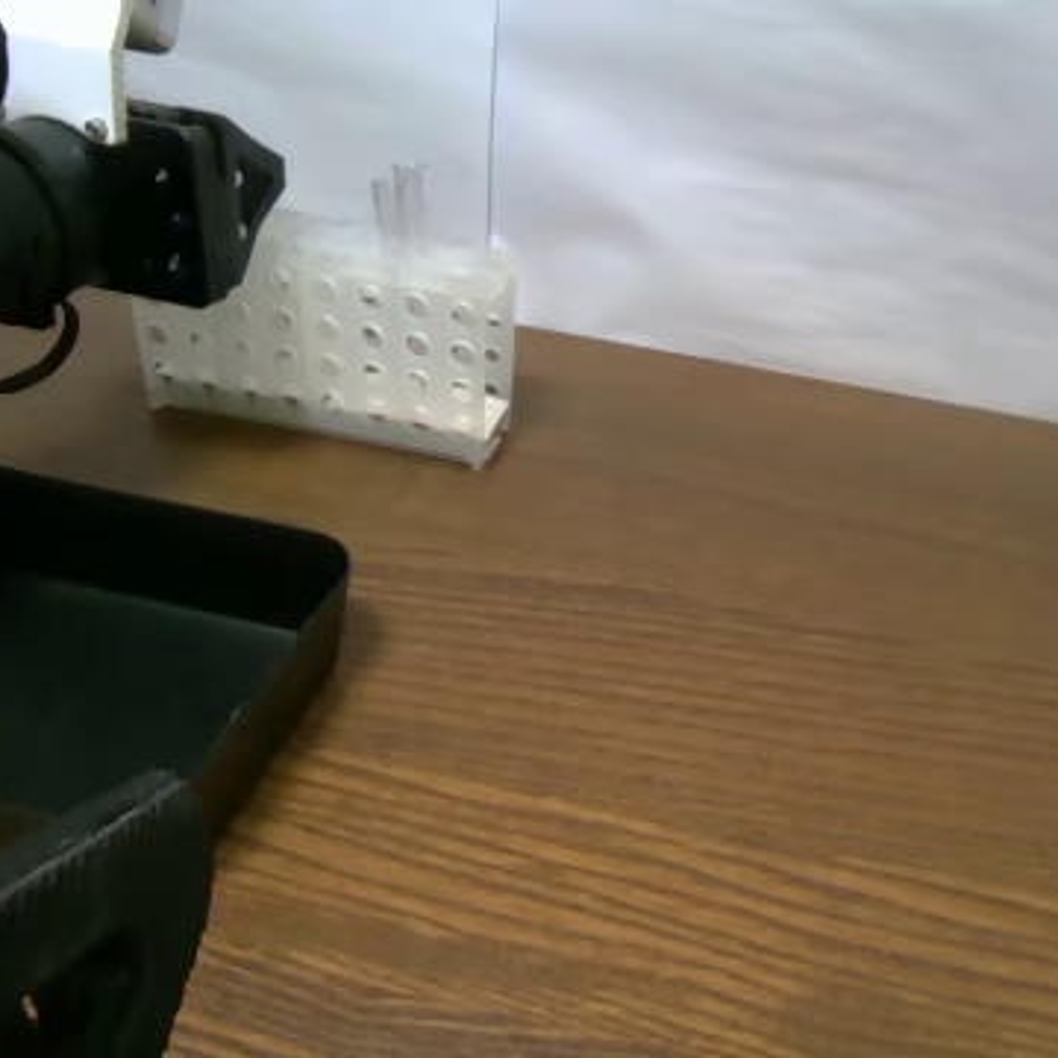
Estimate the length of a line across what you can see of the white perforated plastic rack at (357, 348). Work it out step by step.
True span: about 10.4 cm
Edges: (310, 428), (349, 223)
Span in pixels = sqrt((349 - 310)^2 + (428 - 223)^2) = 209 px
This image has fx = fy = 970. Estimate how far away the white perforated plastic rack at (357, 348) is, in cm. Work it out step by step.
Distance from the camera = focal length * true span / span in pixels = 970 * 10.4 / 209 = 48.3 cm
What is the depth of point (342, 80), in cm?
57.0
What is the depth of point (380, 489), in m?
0.460
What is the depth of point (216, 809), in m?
0.274
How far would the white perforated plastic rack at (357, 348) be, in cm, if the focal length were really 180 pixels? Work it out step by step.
Distance from the camera = focal length * true span / span in pixels = 180 * 10.4 / 209 = 9.0 cm
